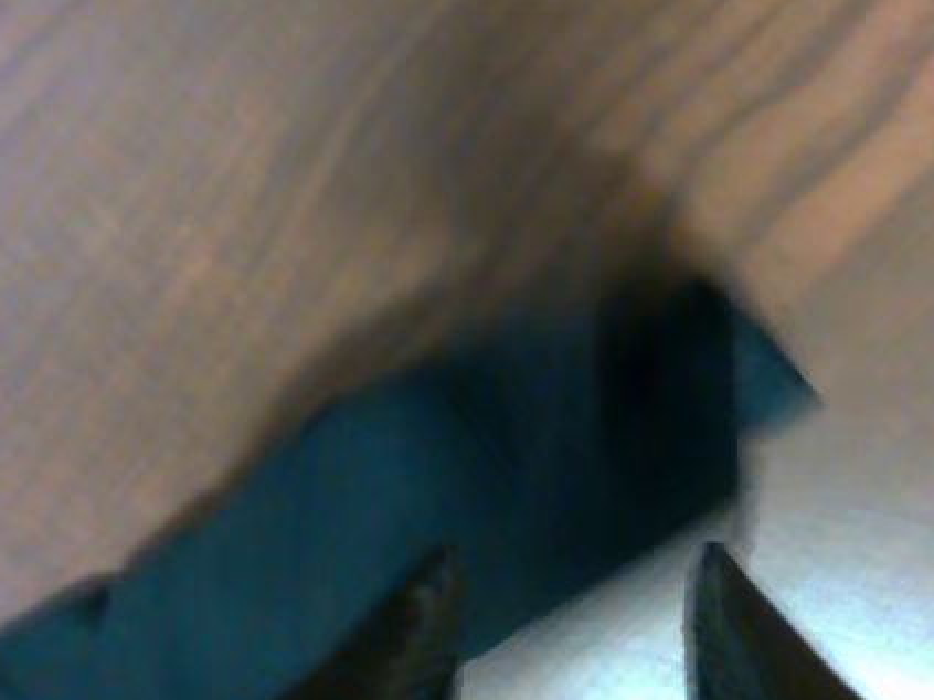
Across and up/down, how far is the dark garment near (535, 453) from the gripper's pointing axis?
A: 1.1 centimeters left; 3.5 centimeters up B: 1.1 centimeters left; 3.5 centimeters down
B

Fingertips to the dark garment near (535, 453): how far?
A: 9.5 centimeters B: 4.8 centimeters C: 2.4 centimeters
A

